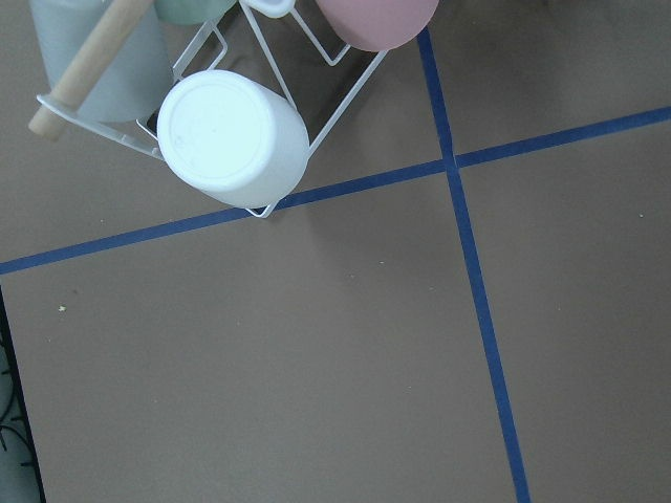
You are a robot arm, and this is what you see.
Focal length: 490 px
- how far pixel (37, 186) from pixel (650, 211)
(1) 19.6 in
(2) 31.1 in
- 1
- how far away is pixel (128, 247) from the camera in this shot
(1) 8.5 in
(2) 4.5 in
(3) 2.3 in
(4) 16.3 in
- 4
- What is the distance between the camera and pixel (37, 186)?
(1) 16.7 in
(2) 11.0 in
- 1
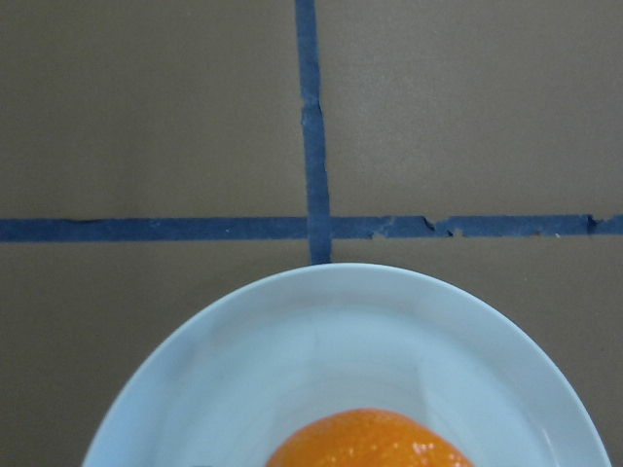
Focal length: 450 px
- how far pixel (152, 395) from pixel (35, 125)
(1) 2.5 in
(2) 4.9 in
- 2
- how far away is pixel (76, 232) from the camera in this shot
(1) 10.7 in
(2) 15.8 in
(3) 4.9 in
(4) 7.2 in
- 4
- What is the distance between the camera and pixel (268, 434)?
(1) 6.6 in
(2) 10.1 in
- 1
